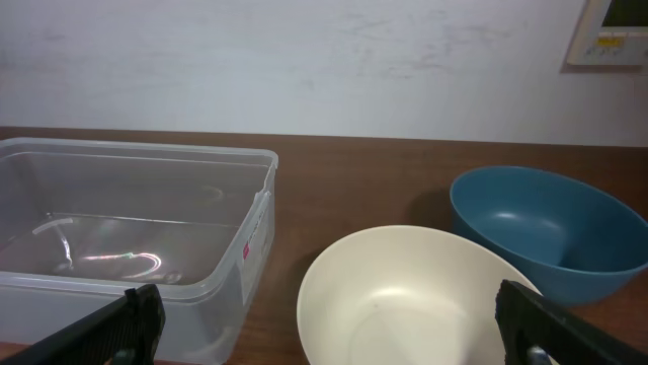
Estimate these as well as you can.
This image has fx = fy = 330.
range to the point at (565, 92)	57 cm.
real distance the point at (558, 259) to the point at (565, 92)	38 cm.
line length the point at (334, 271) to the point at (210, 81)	49 cm.
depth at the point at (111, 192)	39 cm.
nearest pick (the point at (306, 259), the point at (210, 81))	The point at (306, 259).
